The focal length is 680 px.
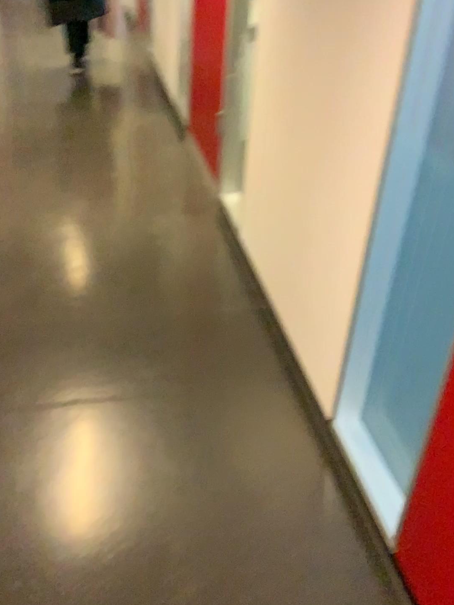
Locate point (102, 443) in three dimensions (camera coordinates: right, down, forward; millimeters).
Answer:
(-373, 422, 2047)

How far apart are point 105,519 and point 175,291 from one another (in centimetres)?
118

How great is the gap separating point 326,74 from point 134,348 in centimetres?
116

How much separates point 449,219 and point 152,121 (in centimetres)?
357

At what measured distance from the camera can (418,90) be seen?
1.50 metres

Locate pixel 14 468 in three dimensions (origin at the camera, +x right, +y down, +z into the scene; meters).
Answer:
(-0.61, 0.47, 1.95)

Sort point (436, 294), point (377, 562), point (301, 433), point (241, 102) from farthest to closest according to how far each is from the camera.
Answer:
point (241, 102) > point (301, 433) > point (377, 562) > point (436, 294)

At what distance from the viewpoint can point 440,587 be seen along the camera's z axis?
1434 millimetres

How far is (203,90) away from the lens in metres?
3.62

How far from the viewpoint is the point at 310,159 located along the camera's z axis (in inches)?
81.7

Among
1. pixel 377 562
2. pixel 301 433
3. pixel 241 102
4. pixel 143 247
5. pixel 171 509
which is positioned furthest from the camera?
pixel 143 247

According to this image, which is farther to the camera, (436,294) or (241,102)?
(241,102)

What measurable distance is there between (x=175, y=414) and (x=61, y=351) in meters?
0.52

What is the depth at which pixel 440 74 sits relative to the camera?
1.50m

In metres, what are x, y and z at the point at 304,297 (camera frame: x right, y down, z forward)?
(0.25, -0.01, 2.19)

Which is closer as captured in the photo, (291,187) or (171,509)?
(171,509)

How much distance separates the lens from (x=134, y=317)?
2.63 m

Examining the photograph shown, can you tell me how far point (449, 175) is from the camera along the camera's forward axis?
1.51 m

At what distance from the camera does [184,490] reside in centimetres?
192

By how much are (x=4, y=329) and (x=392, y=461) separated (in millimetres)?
1496

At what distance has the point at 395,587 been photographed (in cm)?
167

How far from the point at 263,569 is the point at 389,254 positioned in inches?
34.0
